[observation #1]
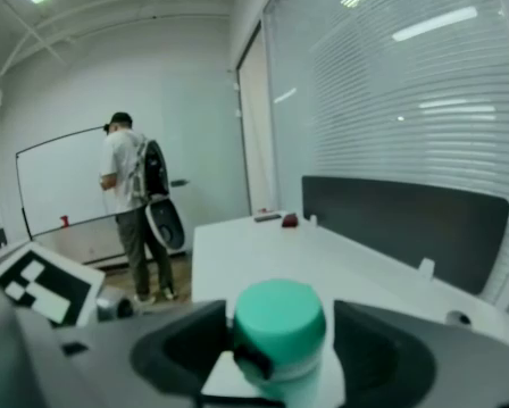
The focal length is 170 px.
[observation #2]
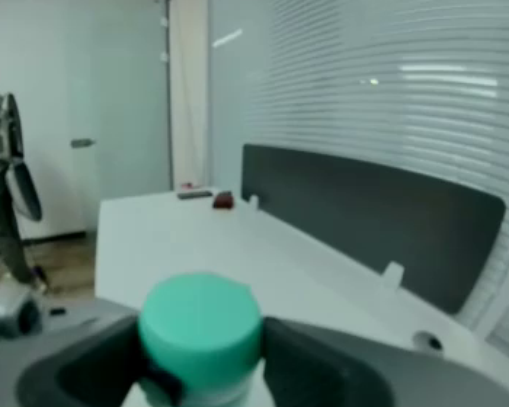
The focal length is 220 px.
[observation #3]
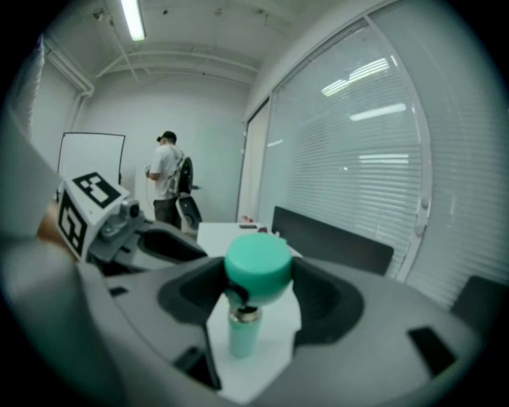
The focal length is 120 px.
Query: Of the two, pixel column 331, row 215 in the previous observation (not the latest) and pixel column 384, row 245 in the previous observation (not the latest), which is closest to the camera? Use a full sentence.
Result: It's pixel column 384, row 245 in the previous observation (not the latest).
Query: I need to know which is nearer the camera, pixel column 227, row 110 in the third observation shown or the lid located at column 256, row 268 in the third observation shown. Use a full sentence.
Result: The lid located at column 256, row 268 in the third observation shown is closer to the camera.
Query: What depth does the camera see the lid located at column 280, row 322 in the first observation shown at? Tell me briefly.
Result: It's 0.074m away.
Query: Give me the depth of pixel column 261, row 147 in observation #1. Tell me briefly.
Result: It's roughly 2.197m from the lens.
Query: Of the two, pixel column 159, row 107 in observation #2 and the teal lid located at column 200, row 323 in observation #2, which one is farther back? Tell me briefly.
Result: That would be pixel column 159, row 107 in observation #2.
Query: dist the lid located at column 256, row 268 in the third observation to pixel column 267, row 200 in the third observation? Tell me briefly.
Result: Around 1.111m.
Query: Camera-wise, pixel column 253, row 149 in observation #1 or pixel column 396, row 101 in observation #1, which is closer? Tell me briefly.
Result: Closer: pixel column 396, row 101 in observation #1
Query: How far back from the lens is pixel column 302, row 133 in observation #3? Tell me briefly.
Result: Roughly 0.788m.
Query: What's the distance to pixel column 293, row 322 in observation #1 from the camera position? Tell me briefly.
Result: 0.074m or so.
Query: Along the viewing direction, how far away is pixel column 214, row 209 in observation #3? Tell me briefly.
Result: Maybe 2.184m.
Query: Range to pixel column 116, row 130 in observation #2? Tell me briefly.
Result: It's about 1.709m away.
